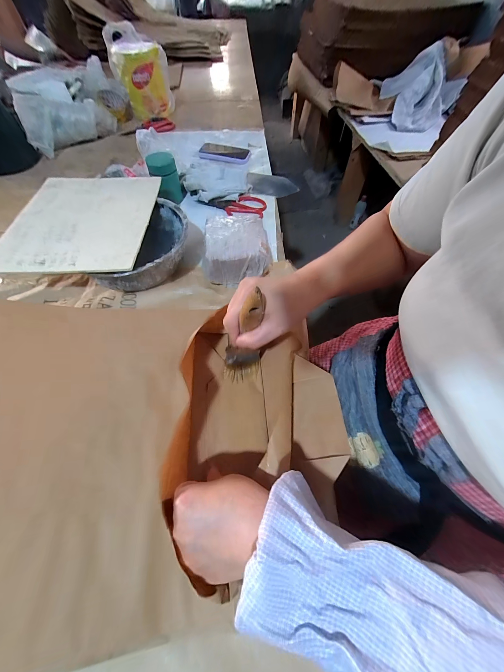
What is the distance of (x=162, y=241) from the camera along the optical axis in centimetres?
45.6

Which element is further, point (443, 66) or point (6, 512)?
point (443, 66)

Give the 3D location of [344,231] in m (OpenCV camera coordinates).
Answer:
(0.672, -0.756, 1.725)

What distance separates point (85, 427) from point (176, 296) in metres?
0.247

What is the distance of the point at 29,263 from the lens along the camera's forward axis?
37.1cm

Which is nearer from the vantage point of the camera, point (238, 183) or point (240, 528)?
point (240, 528)

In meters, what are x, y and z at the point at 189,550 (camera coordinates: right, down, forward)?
(-0.050, 0.172, 0.190)

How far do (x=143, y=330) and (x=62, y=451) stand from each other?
0.175 meters

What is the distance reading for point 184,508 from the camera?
0.197m

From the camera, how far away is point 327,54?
1.334 meters

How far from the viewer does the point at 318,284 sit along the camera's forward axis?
10.60 inches

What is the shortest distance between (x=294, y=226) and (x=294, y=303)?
5.047ft

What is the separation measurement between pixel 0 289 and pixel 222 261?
1.417 ft

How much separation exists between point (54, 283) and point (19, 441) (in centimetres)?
33.0

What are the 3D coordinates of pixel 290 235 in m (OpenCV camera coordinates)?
(0.257, -0.676, 1.590)

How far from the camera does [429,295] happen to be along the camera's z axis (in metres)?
0.206

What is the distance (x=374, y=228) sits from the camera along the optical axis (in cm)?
31.8

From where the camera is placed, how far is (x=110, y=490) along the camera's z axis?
0.251m

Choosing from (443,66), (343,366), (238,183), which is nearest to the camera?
(343,366)

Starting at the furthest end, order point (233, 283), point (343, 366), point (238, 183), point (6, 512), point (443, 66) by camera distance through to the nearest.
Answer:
1. point (443, 66)
2. point (238, 183)
3. point (233, 283)
4. point (343, 366)
5. point (6, 512)

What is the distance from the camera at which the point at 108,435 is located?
277 mm

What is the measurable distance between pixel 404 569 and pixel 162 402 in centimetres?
27.4

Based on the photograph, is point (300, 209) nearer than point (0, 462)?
No
